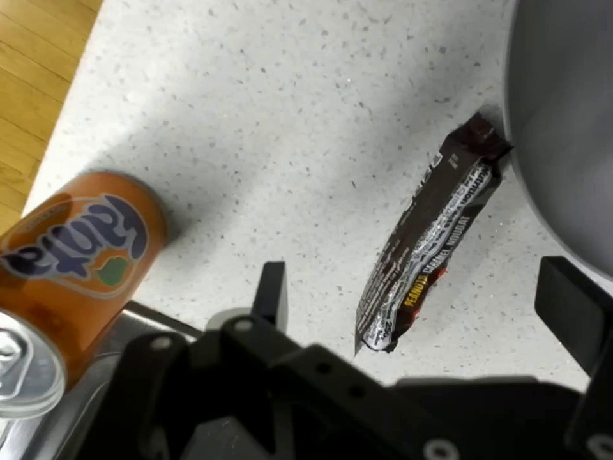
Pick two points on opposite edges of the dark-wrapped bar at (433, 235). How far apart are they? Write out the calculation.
Physical span ≈ 2.9 cm
Edges: (401, 216), (455, 248)
Apparent span = √((455 − 401)² + (248 − 216)²) = 63 px
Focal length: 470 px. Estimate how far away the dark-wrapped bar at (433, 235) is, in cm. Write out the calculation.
Depth = focal length × physical span ÷ apparent span = 470 × 2.9 ÷ 63 = 21.6 cm
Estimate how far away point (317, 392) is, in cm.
8.5
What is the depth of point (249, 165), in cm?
23.1
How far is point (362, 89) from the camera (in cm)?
21.1
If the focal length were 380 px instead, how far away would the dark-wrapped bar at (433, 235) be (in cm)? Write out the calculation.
Depth = focal length × physical span ÷ apparent span = 380 × 2.9 ÷ 63 = 17.5 cm
